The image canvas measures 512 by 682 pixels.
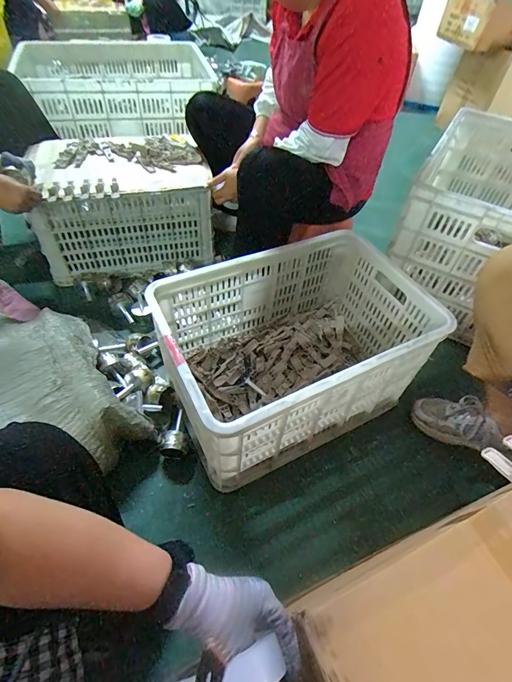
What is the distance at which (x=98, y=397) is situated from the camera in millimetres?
734

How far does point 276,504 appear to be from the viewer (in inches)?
30.45

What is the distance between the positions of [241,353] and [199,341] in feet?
0.366

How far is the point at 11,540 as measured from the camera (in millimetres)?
275

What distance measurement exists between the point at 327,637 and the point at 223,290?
0.642 meters

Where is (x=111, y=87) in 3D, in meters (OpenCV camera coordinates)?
(-0.529, -0.928, 1.307)

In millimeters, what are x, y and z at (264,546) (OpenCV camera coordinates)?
(18, 415, 720)

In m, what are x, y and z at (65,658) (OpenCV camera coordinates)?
(-0.198, 0.329, 0.371)

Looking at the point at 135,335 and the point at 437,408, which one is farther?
the point at 135,335

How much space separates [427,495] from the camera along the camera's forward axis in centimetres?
77.8

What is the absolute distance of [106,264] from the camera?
120.2cm

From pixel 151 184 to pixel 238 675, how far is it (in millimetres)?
1120

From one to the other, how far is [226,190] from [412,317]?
0.658 meters

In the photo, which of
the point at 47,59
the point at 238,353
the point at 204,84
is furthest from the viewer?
the point at 47,59

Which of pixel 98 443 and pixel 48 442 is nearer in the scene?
pixel 48 442

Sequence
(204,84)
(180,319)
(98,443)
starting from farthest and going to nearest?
1. (204,84)
2. (180,319)
3. (98,443)

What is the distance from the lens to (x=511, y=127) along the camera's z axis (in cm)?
123.1

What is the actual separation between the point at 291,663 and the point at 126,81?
160.3cm

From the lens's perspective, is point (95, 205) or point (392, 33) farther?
point (95, 205)

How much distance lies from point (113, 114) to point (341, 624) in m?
1.661

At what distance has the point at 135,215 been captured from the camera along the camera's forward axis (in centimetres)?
108.9

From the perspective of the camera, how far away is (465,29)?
5.940 ft

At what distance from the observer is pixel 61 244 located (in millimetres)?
1127
